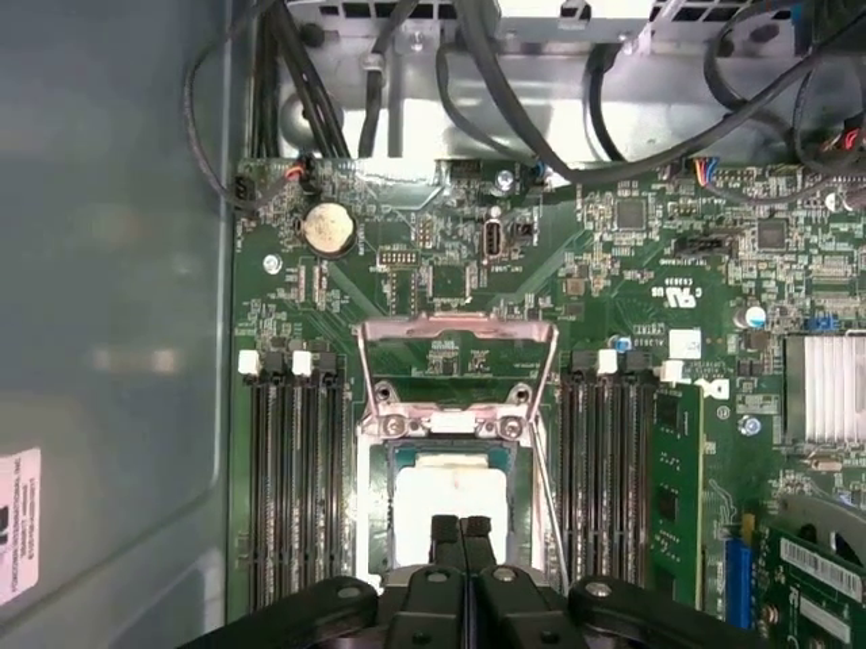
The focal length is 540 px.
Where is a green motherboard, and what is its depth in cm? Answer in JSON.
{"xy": [447, 269], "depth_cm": 21.9}
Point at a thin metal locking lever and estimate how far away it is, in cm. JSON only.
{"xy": [544, 473], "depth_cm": 21.4}
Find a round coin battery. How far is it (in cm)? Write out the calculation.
Location: (326, 229)
Edge pixels: (309, 208), (350, 250)
Span in pixels = √((350 − 309)² + (250 − 208)²) = 59 px
True span ≈ 2.3 cm
Distance = focal length × true span ÷ span in pixels = 540 × 2.3 ÷ 59 = 21.1 cm
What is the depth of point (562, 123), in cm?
23.3
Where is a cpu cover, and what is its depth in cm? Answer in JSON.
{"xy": [458, 330], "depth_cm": 21.7}
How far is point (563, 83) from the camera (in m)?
0.234
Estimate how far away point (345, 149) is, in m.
0.232
